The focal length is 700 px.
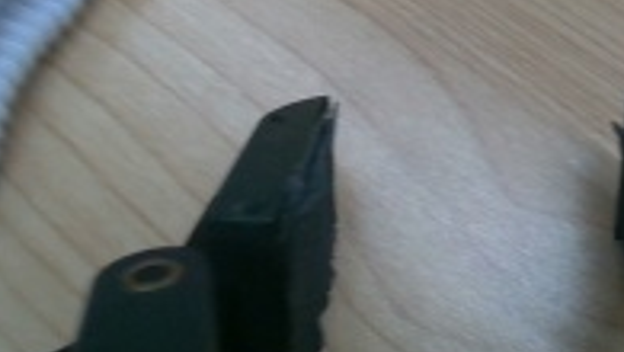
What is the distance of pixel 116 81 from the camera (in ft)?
0.42

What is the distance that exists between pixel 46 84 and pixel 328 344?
2.70 inches

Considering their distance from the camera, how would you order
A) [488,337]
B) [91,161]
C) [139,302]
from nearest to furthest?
[139,302] < [488,337] < [91,161]

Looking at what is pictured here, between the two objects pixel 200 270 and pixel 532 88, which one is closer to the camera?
pixel 200 270

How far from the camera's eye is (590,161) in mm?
110

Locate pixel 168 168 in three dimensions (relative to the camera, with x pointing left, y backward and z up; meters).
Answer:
(0.023, -0.122, 0.002)

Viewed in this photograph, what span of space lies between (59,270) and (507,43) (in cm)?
8.3

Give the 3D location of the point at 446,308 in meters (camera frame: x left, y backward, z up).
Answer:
(-0.021, -0.107, -0.020)

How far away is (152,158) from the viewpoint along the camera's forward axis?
4.85 inches

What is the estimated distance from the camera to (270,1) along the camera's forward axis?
129 mm

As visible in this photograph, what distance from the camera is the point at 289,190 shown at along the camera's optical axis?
7.5cm

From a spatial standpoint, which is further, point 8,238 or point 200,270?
point 8,238

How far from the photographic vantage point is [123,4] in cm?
13.4

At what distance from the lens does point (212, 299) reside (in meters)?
0.07

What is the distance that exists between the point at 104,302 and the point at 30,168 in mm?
68

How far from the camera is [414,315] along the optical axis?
108 mm

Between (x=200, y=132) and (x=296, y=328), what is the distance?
5.7 cm

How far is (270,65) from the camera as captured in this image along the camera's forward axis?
0.12 metres

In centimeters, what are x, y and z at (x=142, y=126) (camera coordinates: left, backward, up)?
(2.8, -12.5, 0.9)

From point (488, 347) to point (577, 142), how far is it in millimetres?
37

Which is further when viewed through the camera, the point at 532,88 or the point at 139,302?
the point at 532,88

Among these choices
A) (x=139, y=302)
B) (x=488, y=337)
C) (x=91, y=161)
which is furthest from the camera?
(x=91, y=161)
